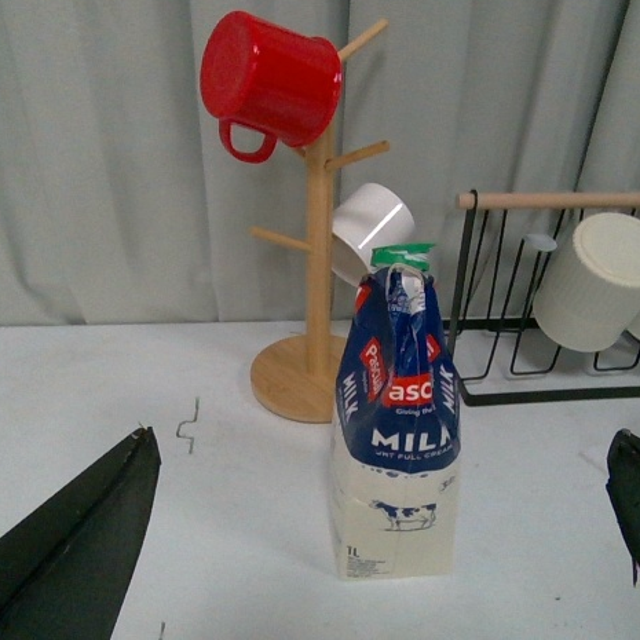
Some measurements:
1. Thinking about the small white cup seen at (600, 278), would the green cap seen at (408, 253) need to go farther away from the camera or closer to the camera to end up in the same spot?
farther
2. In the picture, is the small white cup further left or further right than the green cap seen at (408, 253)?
right
